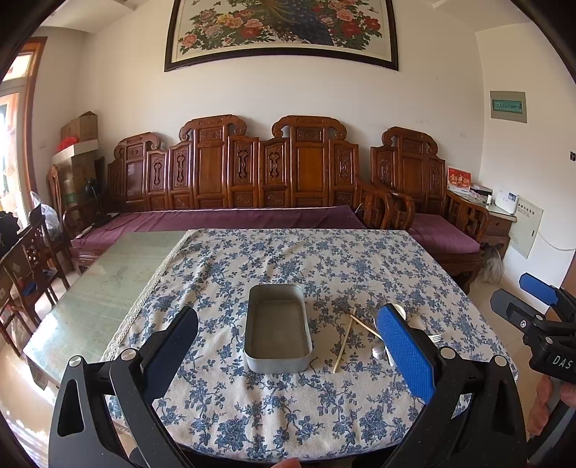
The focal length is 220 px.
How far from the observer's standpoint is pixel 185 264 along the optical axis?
67.9cm

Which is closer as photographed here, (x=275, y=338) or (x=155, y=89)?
(x=275, y=338)

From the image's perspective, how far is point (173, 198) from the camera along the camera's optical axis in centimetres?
150.5

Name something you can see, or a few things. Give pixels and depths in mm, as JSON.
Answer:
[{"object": "empty grey metal tray", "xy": [277, 329], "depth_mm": 463}, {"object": "blue-flowered tablecloth", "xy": [288, 259], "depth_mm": 725}]

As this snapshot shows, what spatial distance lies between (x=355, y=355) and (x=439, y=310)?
0.981 feet

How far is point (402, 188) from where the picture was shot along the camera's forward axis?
148.3 centimetres

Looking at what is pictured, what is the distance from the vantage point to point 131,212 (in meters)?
1.483

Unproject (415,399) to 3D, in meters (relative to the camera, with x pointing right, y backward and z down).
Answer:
(0.238, -0.285, 0.288)

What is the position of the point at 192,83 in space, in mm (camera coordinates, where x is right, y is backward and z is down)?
(-727, -1237, -1228)

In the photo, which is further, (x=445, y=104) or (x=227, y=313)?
(x=445, y=104)

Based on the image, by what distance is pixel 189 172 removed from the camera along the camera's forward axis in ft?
4.803

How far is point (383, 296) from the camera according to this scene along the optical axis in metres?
0.556

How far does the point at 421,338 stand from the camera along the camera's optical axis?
77 millimetres

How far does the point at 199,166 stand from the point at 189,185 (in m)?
0.158

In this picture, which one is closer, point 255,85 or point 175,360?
point 175,360

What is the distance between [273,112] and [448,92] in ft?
5.148

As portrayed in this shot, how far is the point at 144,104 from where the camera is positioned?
1.260 metres

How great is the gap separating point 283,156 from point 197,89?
881 millimetres
